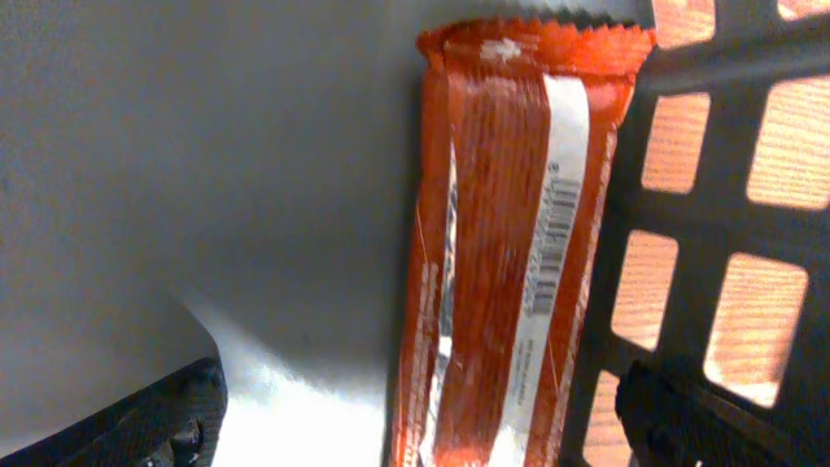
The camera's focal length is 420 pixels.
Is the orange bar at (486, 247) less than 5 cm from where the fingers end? Yes.
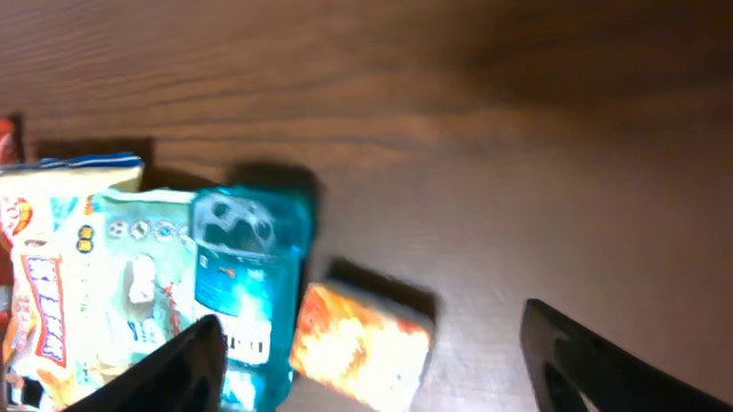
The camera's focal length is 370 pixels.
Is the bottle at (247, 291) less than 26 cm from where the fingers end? Yes.
